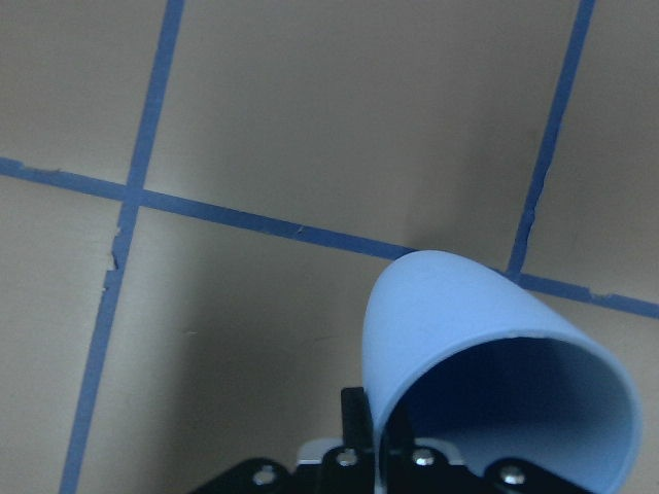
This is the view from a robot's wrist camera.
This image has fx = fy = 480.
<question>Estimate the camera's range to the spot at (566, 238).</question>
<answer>306 mm</answer>
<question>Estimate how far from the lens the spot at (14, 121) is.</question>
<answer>265 mm</answer>
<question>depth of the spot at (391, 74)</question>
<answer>285 mm</answer>
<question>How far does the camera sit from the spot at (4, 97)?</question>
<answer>263 mm</answer>
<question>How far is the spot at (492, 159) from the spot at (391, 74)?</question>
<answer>81 mm</answer>
